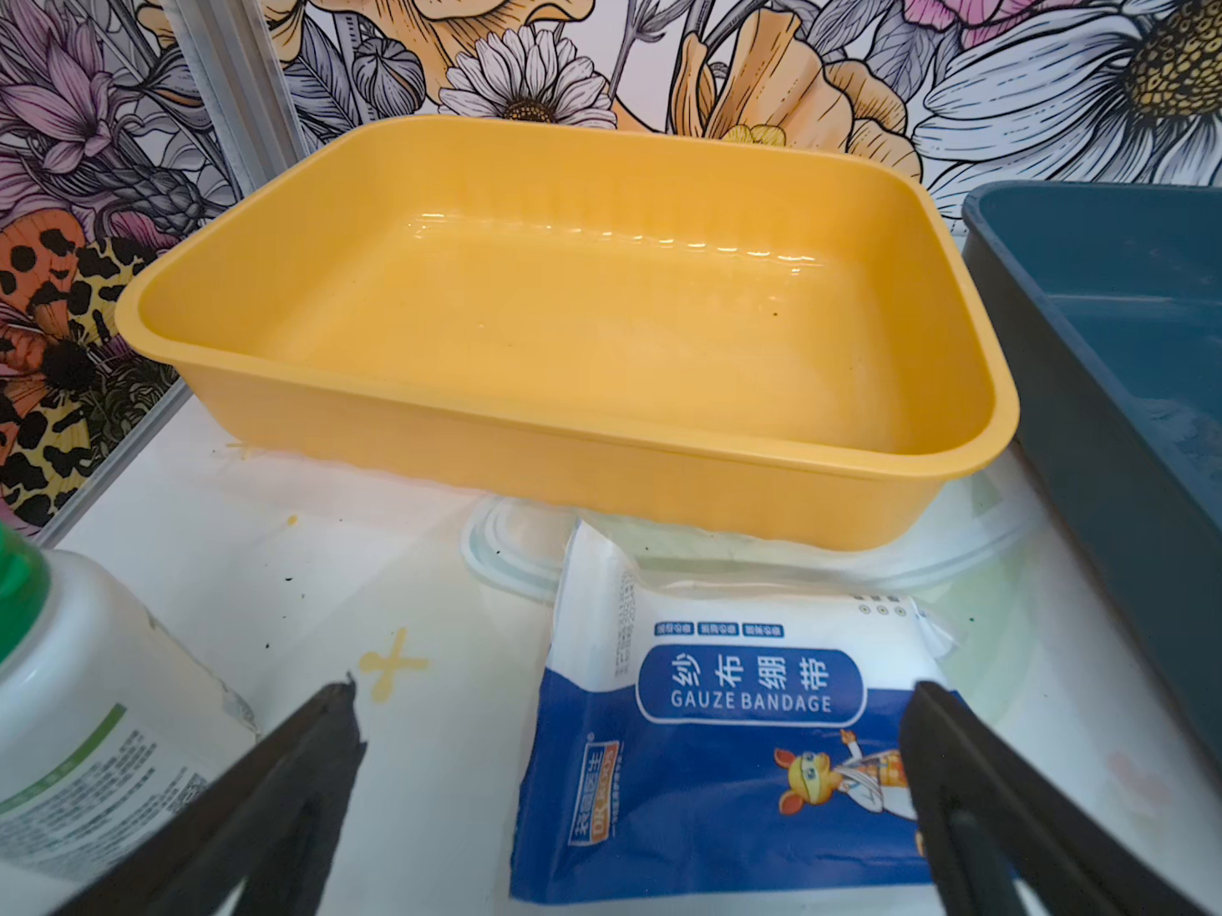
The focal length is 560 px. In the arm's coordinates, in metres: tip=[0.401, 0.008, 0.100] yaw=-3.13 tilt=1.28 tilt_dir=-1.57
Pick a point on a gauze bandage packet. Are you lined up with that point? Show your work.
Gauze bandage packet: pixel (721, 746)
Spot straight below the gripper: (629, 822)
Offset right in the image ≈ 0.025 m
Offset up in the image ≈ 0.015 m
Image right, in the arm's axes = (cos(yaw), sin(yaw)) = (cos(-3.13), sin(-3.13)) = (-1.000, -0.012)
Image up, in the arm's axes = (-sin(yaw), cos(yaw)) = (0.012, -1.000)
Move = offset right * image right + offset up * image up = 0.025 * (-1.000, -0.012) + 0.015 * (0.012, -1.000) = (-0.025, -0.015) m
Goal = tip + move = (0.401, 0.008) + (-0.025, -0.015) = (0.376, -0.007) m
Length of the move = sqrt((-0.025)^2 + (-0.015)^2) = 0.029 m
Lined up (within 0.02 m)? 0.029 >= 0.02, so no
